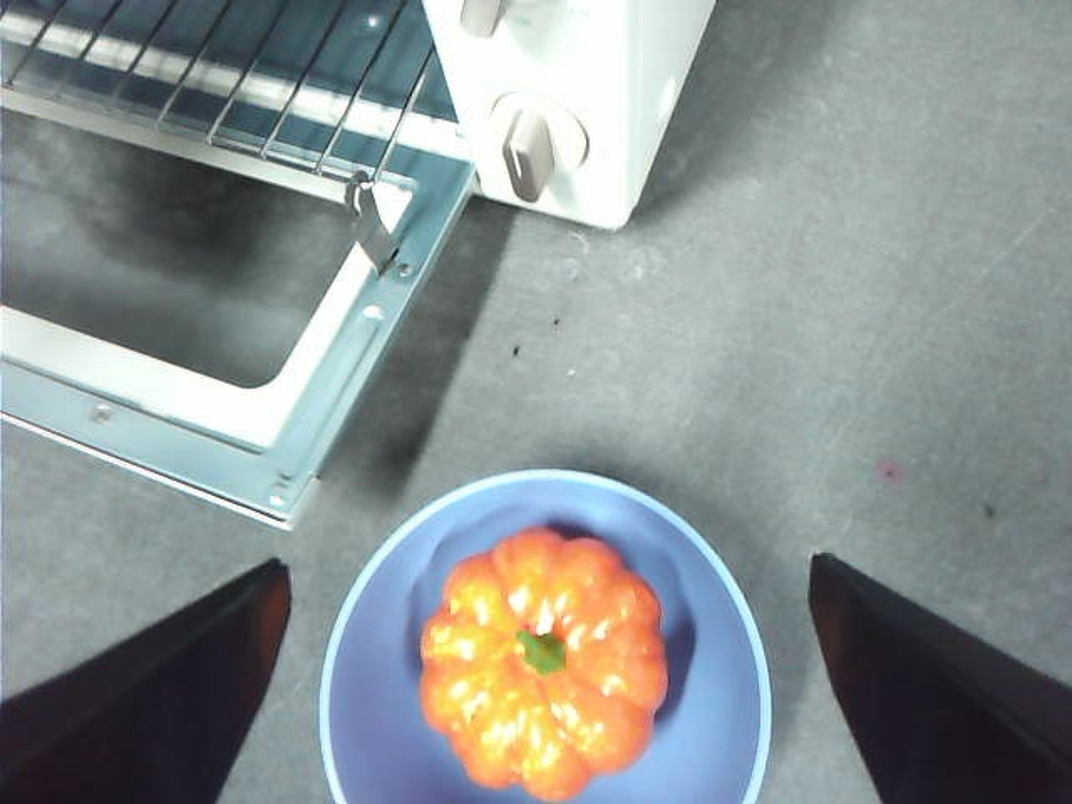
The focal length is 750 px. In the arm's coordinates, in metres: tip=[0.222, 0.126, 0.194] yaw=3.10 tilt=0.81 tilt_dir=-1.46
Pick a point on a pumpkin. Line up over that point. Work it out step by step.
Pumpkin: at (540, 679)
Going straight down, the gripper lands at: (607, 653)
Gap right in the image ≈ -0.021 m
Gap up in the image ≈ -0.007 m
Image right, in the arm's axes = (cos(yaw), sin(yaw)) = (cos(3.10), sin(3.10)) = (-0.999, 0.042)
Image up, in the arm's axes = (-sin(yaw), cos(yaw)) = (-0.042, -0.999)
Move = gap right × image right + gap up × image up = -0.021 × (-0.999, 0.042) + (-0.007) × (-0.042, -0.999) = (0.021, 0.006) m
New position = tip + move = (0.222, 0.126) + (0.021, 0.006) = (0.243, 0.132) m
Distance to move = √(0.021² + 0.006²) = 0.022 m
Lined up to begin with (within 0.02 m)? 0.022 ≥ 0.02, so no
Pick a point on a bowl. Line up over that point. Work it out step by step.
Bowl: at (704, 587)
Going straight down, the gripper lands at: (607, 653)
Gap right in the image ≈ 0.030 m
Gap up in the image ≈ 0.022 m
Image right, in the arm's axes = (cos(yaw), sin(yaw)) = (cos(3.10), sin(3.10)) = (-0.999, 0.042)
Image up, in the arm's axes = (-sin(yaw), cos(yaw)) = (-0.042, -0.999)
Move = gap right × image right + gap up × image up = 0.030 × (-0.999, 0.042) + 0.022 × (-0.042, -0.999) = (-0.031, -0.021) m
New position = tip + move = (0.222, 0.126) + (-0.031, -0.021) = (0.191, 0.105) m
Distance to move = √((-0.031)² + (-0.021)²) = 0.037 m
Lined up to begin with (within 0.02 m)? 0.037 ≥ 0.02, so no
